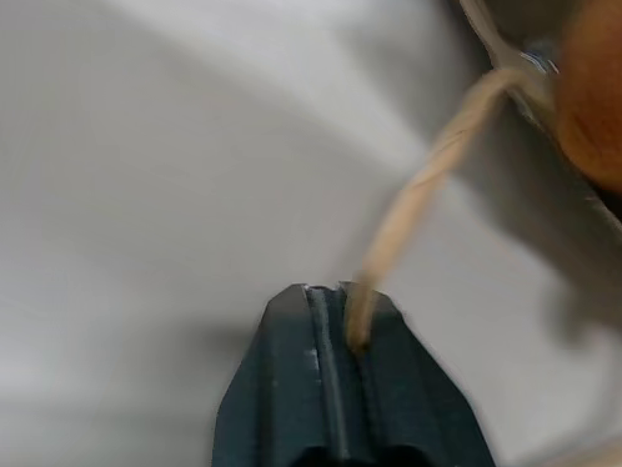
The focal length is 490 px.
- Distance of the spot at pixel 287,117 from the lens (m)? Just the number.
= 0.118
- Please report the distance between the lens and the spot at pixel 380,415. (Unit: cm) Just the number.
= 6.1
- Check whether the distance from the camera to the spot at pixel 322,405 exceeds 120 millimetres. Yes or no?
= No
